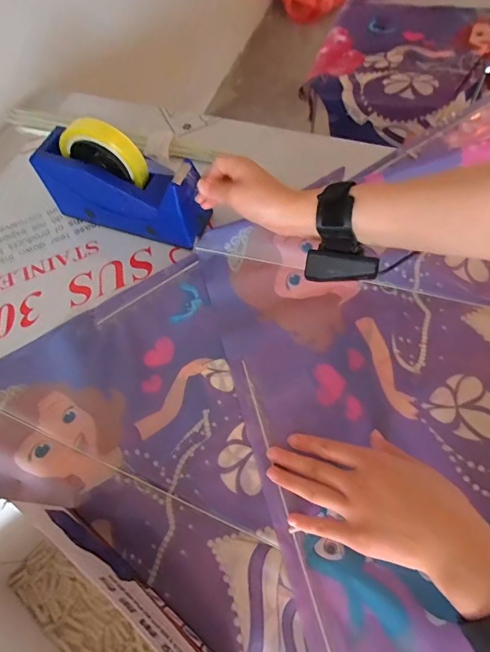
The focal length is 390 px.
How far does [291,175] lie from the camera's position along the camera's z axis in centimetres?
57.2

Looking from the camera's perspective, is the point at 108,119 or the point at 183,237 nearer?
the point at 183,237

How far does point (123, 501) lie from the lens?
14.41 inches

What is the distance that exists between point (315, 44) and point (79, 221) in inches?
59.25

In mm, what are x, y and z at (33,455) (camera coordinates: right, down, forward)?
(-209, 128, 385)

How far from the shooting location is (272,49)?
67.89 inches

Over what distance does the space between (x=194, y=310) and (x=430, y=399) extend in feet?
0.888

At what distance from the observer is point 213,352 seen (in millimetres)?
433

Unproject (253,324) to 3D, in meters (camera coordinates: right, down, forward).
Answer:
(0.010, -0.002, 0.442)

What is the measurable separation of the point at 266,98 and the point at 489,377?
129.5 centimetres

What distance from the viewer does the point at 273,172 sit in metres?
0.574

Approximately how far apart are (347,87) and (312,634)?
764 millimetres

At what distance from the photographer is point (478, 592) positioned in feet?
0.801

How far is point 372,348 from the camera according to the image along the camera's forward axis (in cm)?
41.9

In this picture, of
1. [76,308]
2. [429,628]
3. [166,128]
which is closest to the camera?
[429,628]

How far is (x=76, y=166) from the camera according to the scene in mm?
444

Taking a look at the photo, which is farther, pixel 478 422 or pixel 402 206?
pixel 478 422

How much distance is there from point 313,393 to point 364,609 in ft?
0.608

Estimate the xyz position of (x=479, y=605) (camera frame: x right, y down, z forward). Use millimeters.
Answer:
(145, 173, 241)

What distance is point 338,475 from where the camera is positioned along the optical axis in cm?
33.2

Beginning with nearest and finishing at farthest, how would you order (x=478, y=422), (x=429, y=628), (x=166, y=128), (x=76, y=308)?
(x=429, y=628), (x=478, y=422), (x=76, y=308), (x=166, y=128)

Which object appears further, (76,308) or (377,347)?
(76,308)

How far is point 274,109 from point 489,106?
92.6 centimetres
